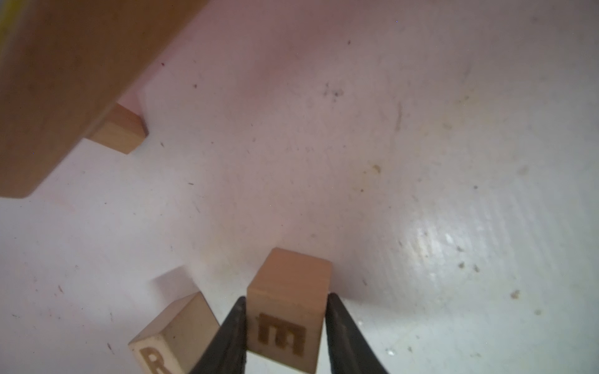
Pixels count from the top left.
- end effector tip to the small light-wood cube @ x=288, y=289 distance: 18 mm
